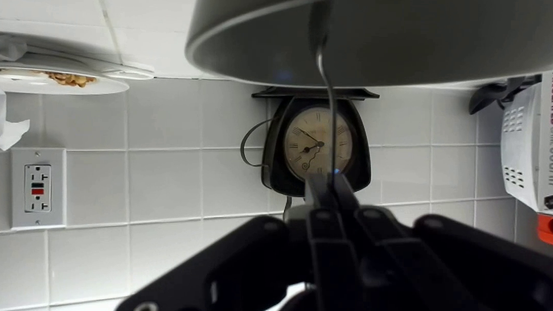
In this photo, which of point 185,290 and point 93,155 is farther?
point 93,155

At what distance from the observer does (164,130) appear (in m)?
0.573

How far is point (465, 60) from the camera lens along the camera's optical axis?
0.176 m

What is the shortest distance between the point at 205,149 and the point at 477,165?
0.539 meters

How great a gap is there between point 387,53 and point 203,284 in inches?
5.71

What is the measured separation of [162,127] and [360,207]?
19.14 inches

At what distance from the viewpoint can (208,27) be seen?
88mm

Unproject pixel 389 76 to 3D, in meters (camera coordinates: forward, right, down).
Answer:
(0.193, 0.057, -0.040)

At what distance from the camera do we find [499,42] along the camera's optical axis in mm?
164

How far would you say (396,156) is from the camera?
0.705 m

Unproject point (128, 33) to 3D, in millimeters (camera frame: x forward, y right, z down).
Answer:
(332, -133, -110)

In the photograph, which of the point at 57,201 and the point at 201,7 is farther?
the point at 57,201

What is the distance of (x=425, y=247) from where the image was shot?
0.104 meters

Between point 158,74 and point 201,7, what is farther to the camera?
point 158,74

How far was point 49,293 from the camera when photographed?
1.747ft

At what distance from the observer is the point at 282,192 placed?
0.590m

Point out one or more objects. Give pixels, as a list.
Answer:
- spoon [332, 127]

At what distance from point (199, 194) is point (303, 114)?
20.9cm
